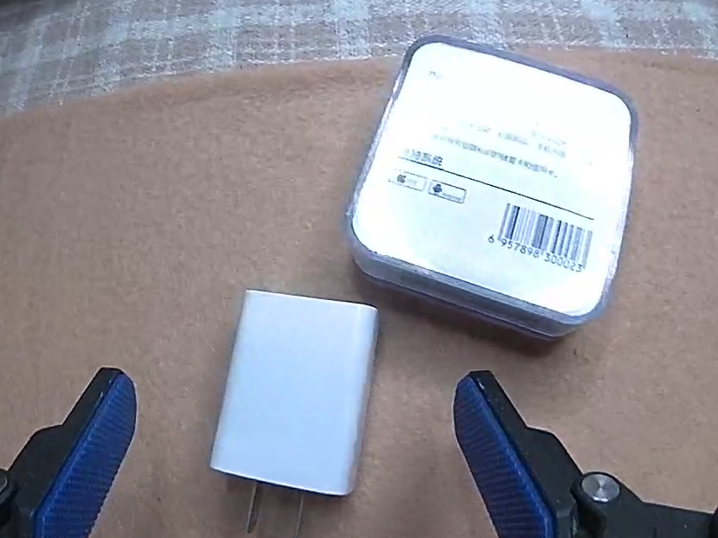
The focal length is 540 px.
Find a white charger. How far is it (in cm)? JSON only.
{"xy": [291, 422], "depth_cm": 12.0}
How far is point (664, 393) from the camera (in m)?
0.120
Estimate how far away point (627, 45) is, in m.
0.156
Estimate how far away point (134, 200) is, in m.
0.174
